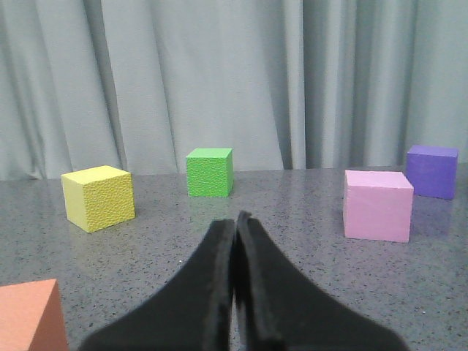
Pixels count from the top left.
Question: Tell me how wide the yellow cube at [97, 197] is.
Answer: 3.4 inches

Question: What distance separates the orange cube at [30, 317] from the camera?
Answer: 7.1 inches

